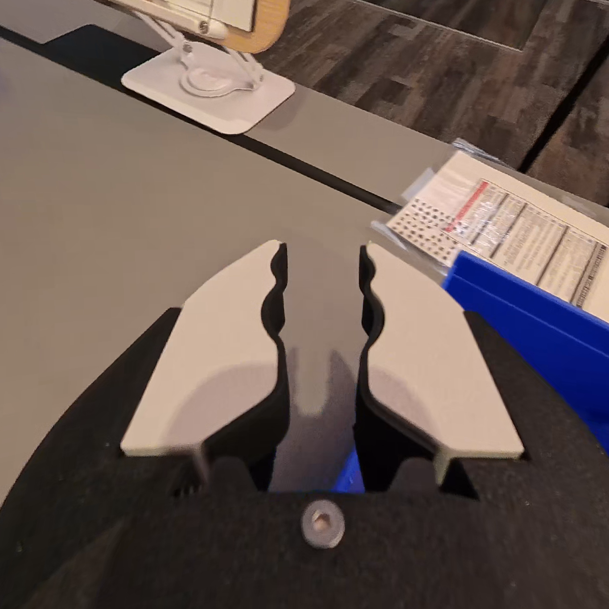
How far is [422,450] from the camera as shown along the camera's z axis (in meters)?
0.07

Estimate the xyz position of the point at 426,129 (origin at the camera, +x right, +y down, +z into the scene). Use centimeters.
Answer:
(59.6, -84.7, 163.6)

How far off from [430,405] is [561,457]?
0.073ft

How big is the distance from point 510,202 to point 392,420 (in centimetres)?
48.4

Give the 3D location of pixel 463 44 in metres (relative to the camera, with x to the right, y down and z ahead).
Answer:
(1.006, -1.643, 2.073)

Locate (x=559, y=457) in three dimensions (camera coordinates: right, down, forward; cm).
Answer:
(4.4, 2.6, 6.1)

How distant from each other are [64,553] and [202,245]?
0.37 metres

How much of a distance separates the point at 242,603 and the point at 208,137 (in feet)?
1.72

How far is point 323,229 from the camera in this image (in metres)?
0.42

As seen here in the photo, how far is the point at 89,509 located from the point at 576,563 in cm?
6.9

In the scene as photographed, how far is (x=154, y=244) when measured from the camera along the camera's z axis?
1.305 ft

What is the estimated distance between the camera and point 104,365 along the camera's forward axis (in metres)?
0.34

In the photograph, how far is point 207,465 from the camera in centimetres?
6.6

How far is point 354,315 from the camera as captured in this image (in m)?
0.37

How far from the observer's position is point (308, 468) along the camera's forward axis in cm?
30.2

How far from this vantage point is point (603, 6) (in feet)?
8.12

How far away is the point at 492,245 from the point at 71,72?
0.66m

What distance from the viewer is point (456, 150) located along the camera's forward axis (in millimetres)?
493
